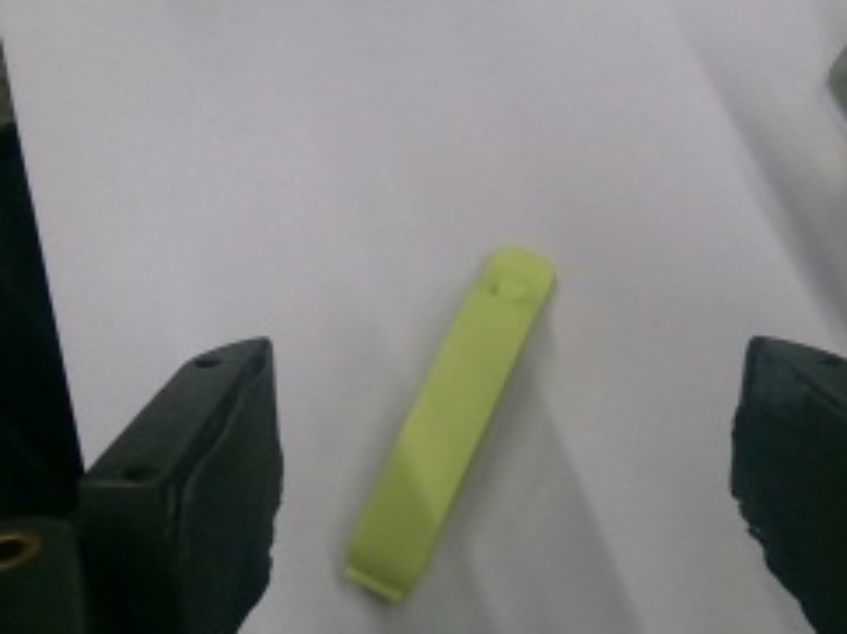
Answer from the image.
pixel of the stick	(453, 422)
